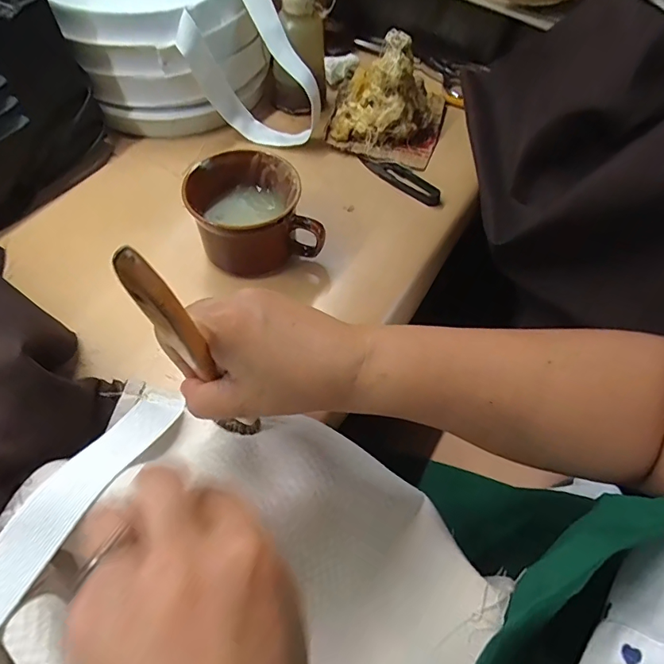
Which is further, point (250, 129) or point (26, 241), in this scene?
point (250, 129)

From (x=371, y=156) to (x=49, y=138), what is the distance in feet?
0.985

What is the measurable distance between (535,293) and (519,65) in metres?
0.224

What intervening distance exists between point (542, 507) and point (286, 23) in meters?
0.477

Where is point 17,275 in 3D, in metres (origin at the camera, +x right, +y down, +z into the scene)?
(-0.249, -0.045, 0.366)

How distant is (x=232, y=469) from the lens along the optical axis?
270 mm

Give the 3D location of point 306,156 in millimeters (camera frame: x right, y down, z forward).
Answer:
(-26, -175, 460)

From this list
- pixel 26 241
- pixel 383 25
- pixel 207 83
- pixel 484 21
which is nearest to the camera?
pixel 26 241

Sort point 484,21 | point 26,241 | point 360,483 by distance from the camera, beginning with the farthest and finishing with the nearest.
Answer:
point 484,21 > point 26,241 > point 360,483

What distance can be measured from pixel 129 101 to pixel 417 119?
27.6 cm

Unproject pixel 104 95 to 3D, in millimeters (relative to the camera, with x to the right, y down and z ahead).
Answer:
(-213, -221, 434)

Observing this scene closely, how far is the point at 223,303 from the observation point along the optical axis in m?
0.233

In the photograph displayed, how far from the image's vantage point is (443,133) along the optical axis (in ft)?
1.586

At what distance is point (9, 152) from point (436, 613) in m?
0.494

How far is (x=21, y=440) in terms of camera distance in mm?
230

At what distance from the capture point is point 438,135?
1.586 feet

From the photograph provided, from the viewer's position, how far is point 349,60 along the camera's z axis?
52.9 centimetres

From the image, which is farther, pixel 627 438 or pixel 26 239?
pixel 26 239

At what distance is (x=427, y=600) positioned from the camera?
26.1cm

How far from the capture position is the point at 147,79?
421mm

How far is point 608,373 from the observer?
23.9 centimetres

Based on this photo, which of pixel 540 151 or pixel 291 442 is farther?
pixel 540 151

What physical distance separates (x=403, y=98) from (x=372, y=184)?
3.48 inches
